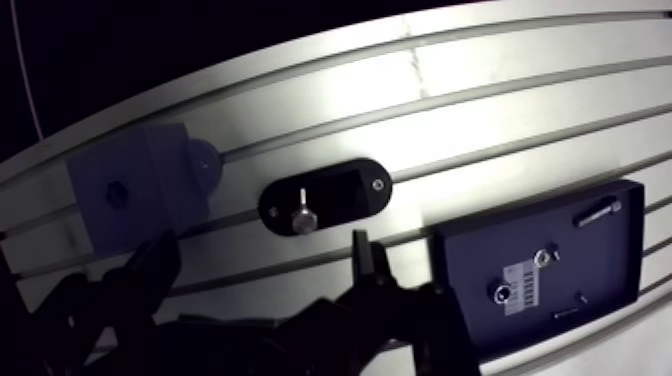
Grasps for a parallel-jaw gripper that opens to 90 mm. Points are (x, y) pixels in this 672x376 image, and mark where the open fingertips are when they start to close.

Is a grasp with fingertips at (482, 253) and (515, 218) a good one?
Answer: No

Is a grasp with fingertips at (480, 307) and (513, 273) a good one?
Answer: Yes

